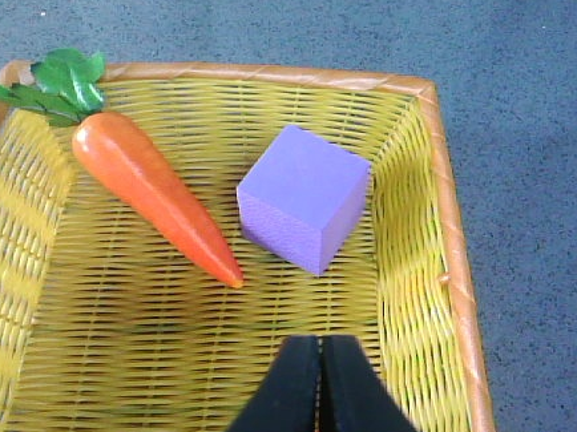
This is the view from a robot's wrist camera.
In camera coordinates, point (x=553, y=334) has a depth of 42.1 cm.
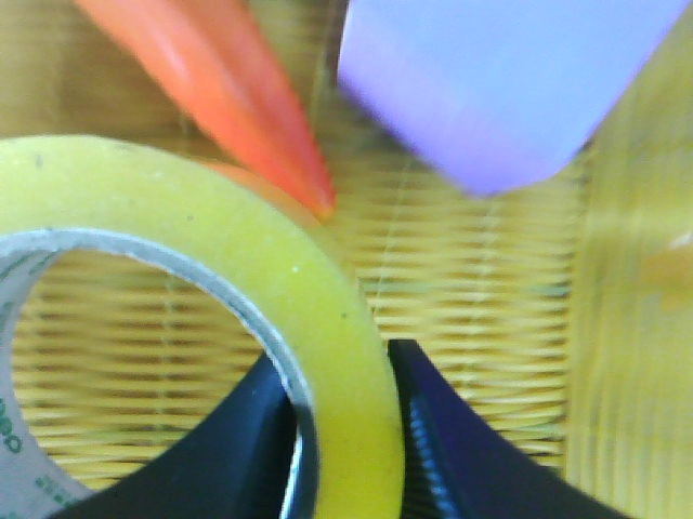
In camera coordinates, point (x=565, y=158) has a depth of 13.3 cm.
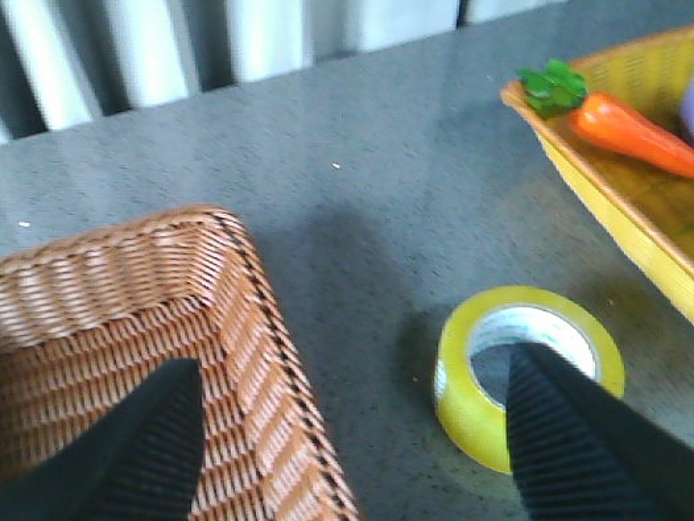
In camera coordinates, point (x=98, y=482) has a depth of 7.7 cm.
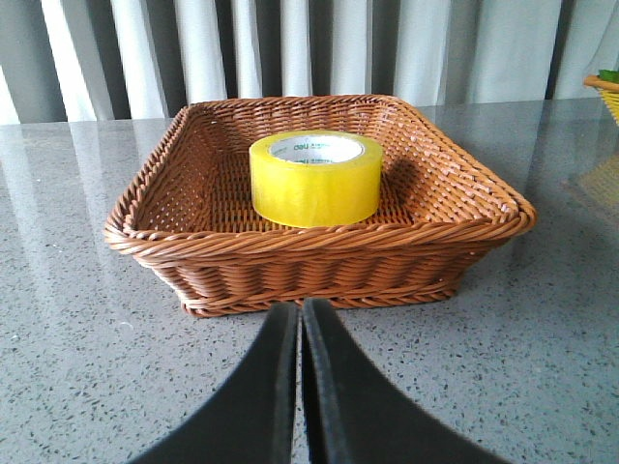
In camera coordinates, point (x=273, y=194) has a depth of 36.5 cm.
